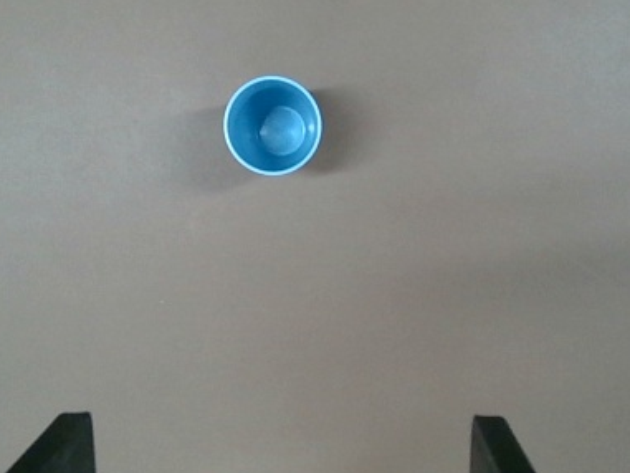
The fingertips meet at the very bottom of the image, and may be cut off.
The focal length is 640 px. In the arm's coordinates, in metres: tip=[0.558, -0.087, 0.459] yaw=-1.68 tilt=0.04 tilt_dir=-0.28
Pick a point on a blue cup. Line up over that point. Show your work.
Blue cup: at (272, 123)
Spot straight below the gripper: (309, 255)
Error right in the picture: about -0.032 m
Error up in the picture: about 0.125 m
Picture right, in the arm's axes = (cos(yaw), sin(yaw)) = (cos(-1.68), sin(-1.68)) = (-0.109, -0.994)
Picture up, in the arm's axes = (-sin(yaw), cos(yaw)) = (0.994, -0.109)
Move = error right * picture right + error up * picture up = -0.032 * (-0.109, -0.994) + 0.125 * (0.994, -0.109) = (0.128, 0.018) m
Goal = tip + move = (0.558, -0.087) + (0.128, 0.018) = (0.686, -0.069) m
Length of the move = sqrt(0.128^2 + 0.018^2) = 0.129 m
Lined up already (within 0.02 m)? 0.129 >= 0.02, so no
